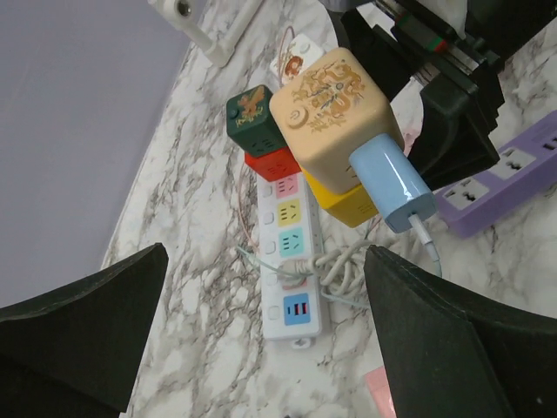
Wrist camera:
**For this image, determine the depth of the cream socket at pixel (334, 113).**
approx. 180 mm

**How far is the surface at (262, 306) from me, looking through this camera?**
approx. 428 mm

